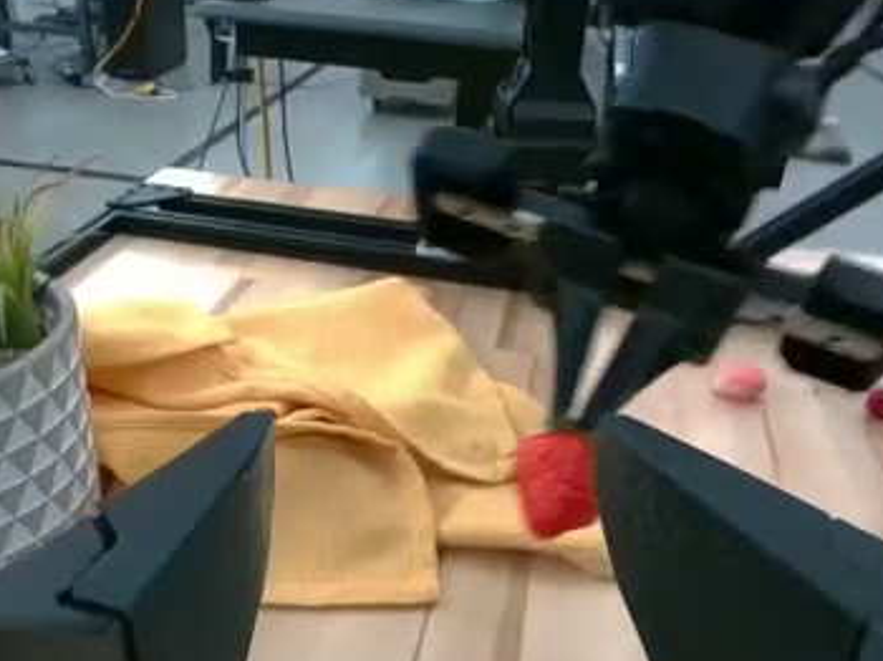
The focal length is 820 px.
<question>So how far away from us is the cloth at [402, 425] in this picture?</question>
<answer>Seen from the camera, the cloth at [402, 425] lies at a depth of 18.2 inches.</answer>
